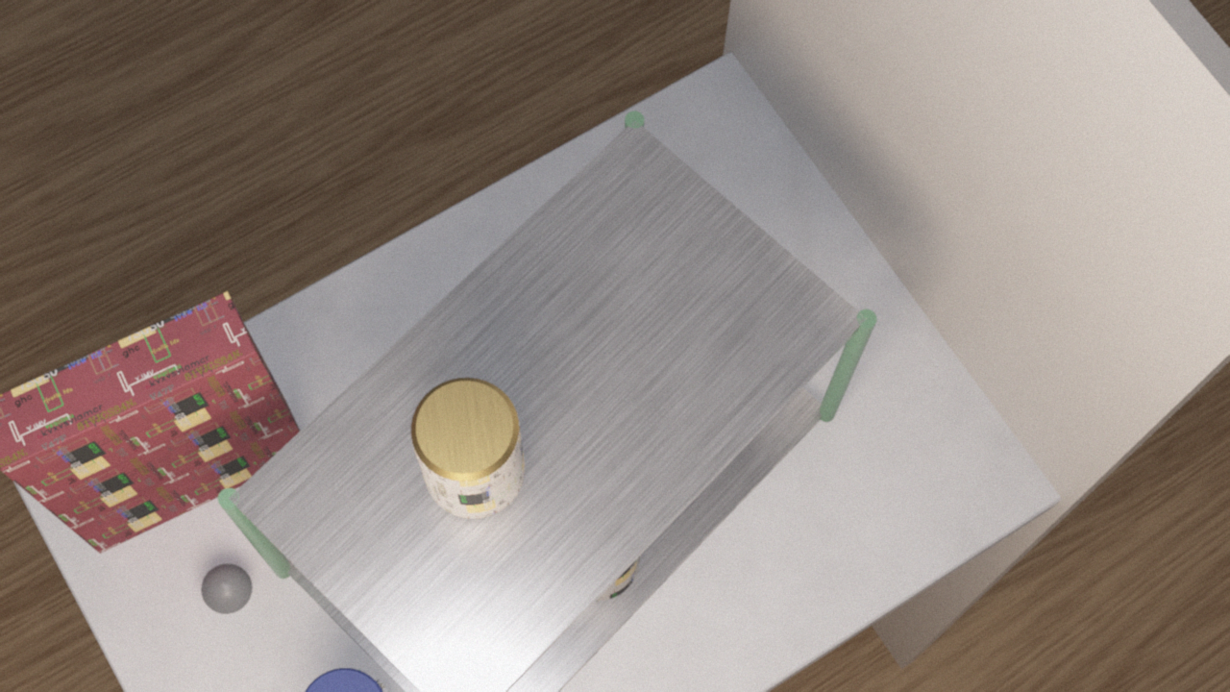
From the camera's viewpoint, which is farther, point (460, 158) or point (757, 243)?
point (460, 158)

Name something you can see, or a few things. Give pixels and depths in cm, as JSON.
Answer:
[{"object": "can", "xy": [469, 447], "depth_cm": 114.6}]

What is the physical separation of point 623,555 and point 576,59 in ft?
4.959

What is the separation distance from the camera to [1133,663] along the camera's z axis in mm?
2310

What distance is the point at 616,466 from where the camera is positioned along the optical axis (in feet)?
4.123

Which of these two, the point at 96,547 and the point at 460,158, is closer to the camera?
the point at 96,547

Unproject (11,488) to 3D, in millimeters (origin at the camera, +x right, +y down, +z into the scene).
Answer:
(-846, 200, 2374)

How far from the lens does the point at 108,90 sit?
8.502 ft

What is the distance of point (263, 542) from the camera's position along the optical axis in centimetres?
135.0

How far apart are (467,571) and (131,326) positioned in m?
1.382

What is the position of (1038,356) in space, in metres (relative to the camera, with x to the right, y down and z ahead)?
(0.347, 0.008, 1.387)

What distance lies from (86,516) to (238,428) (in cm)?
14.5

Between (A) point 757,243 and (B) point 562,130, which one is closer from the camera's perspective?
(A) point 757,243

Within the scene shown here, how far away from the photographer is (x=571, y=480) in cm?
125.3

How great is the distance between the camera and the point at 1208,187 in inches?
40.96

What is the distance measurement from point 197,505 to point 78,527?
117 millimetres

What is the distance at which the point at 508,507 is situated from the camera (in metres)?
1.245

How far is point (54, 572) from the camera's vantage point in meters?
2.334
